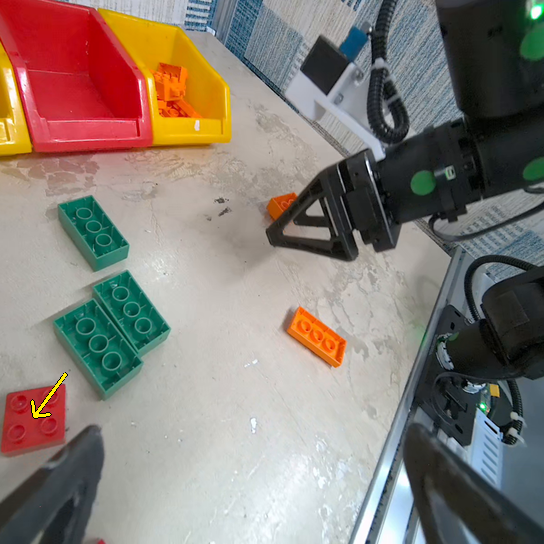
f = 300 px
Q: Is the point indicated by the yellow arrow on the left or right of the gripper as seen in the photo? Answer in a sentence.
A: Compared with the jaws, the point indicated by the yellow arrow is off to the left.
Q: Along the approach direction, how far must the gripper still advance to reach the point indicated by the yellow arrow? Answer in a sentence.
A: The along-axis distance from the fingertips to the point indicated by the yellow arrow works out to 7.0 cm.
